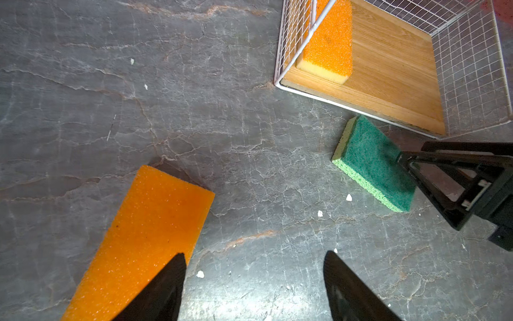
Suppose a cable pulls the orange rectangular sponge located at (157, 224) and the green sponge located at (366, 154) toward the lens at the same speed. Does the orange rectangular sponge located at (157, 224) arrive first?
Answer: yes
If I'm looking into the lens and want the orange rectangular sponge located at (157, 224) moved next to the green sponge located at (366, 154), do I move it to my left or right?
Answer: left
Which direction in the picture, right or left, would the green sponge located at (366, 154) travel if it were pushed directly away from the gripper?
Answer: right
